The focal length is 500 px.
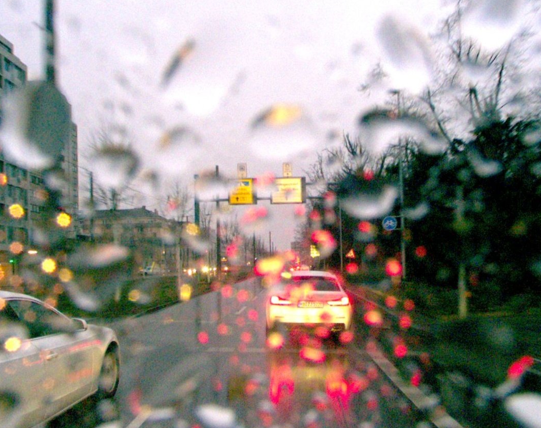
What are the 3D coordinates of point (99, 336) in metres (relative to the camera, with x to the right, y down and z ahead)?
(-1.82, 1.30, 5.27)

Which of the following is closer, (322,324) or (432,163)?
(322,324)

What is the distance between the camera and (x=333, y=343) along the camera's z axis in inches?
376

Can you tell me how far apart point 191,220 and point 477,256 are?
2029cm

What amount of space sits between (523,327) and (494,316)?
1.98m

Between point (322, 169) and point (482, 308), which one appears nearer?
point (482, 308)

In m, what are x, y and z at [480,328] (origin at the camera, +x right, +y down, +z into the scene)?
(5.31, 2.84, 12.20)

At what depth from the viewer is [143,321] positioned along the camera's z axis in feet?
48.0

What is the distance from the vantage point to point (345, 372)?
9451 millimetres

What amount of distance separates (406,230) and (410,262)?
2.73 meters

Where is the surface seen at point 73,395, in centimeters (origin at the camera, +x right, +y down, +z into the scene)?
(-187, 171, 464)

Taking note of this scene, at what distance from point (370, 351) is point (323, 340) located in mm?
940

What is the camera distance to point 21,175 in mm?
9128

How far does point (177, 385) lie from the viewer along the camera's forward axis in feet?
21.4

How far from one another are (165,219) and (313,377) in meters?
20.3

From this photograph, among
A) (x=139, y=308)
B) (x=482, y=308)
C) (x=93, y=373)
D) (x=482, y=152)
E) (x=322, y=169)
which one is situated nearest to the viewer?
(x=93, y=373)

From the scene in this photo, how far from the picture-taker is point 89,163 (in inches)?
702

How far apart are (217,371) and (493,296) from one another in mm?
20510

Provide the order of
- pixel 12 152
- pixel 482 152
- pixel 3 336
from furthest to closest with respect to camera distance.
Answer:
pixel 482 152 → pixel 12 152 → pixel 3 336

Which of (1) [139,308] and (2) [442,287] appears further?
(1) [139,308]

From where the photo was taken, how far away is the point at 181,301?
21288 mm

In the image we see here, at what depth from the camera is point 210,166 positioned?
33.0 meters

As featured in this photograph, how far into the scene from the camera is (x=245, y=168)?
33529mm
